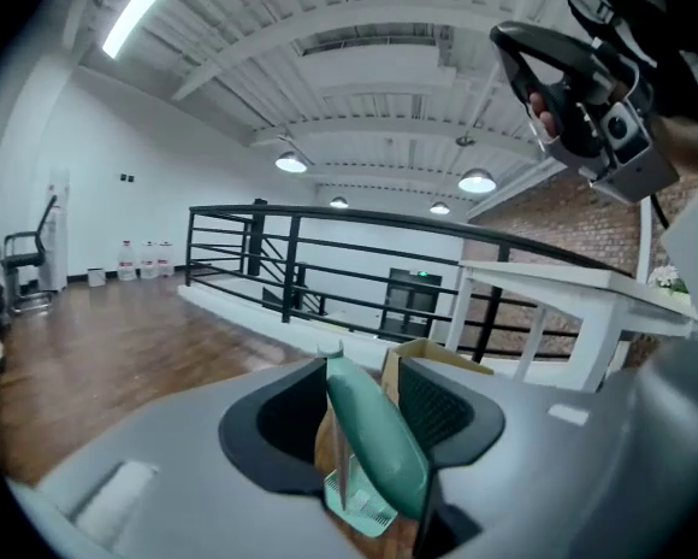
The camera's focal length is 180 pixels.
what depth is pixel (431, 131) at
I'd estimate 2138 mm.
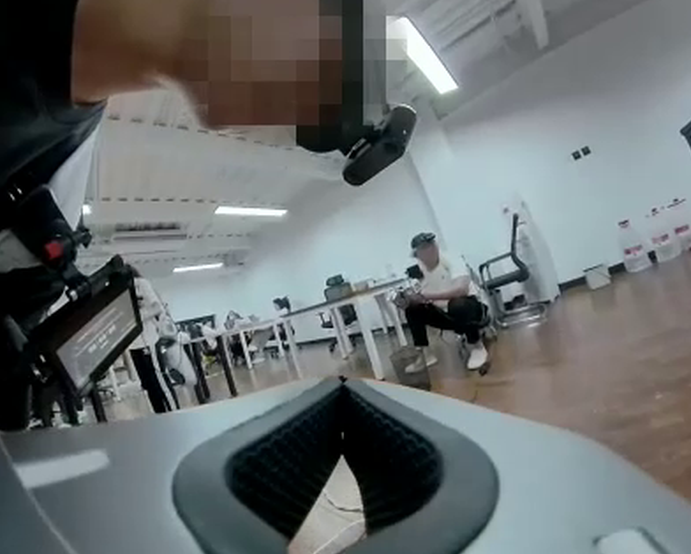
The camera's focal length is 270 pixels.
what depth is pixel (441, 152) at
I'd estimate 3027 mm.
